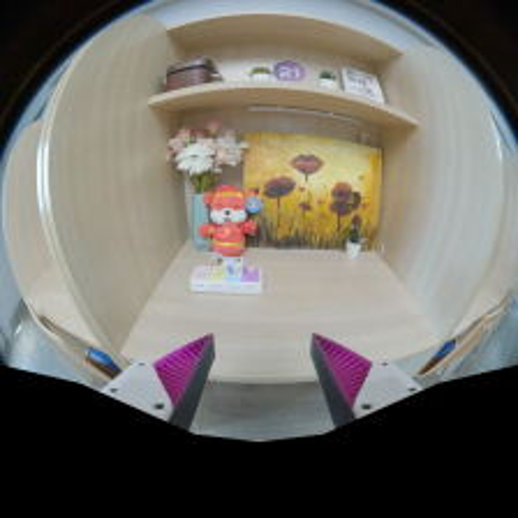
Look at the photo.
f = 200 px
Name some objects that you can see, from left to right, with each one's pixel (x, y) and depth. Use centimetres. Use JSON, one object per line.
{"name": "blue vase", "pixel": [200, 211], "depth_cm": 61.9}
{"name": "flower bouquet", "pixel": [202, 153], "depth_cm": 51.3}
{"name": "white box", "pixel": [202, 280], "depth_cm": 49.3}
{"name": "red plush toy", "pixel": [227, 204], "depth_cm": 59.2}
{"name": "yellow poppy painting", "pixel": [311, 188], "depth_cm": 63.5}
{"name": "small potted plant", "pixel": [354, 241], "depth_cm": 65.4}

